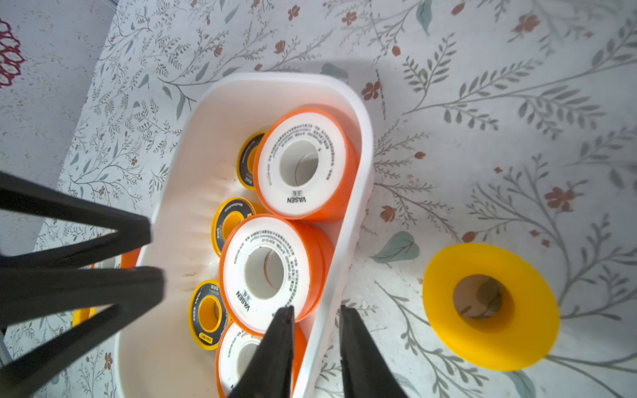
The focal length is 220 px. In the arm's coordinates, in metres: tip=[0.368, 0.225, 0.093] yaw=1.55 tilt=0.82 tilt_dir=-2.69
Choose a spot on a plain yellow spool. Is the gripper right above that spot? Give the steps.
Plain yellow spool: pixel (448, 292)
Going straight down, the gripper lands at: (333, 311)
Gap right in the image ≈ 0.054 m
Gap up in the image ≈ 0.008 m
Image right, in the arm's axes = (cos(yaw), sin(yaw)) = (cos(1.55), sin(1.55)) = (0.021, 1.000)
Image up, in the arm's axes = (-sin(yaw), cos(yaw)) = (-1.000, 0.021)
Move = gap right × image right + gap up × image up = 0.054 × (0.021, 1.000) + 0.008 × (-1.000, 0.021) = (-0.007, 0.054) m
Goal = tip + move = (0.368, 0.225) + (-0.007, 0.054) = (0.361, 0.279) m
Distance to move = √((-0.007)² + 0.054²) = 0.054 m
Lined up (within 0.02 m)? 0.054 ≥ 0.02, so no
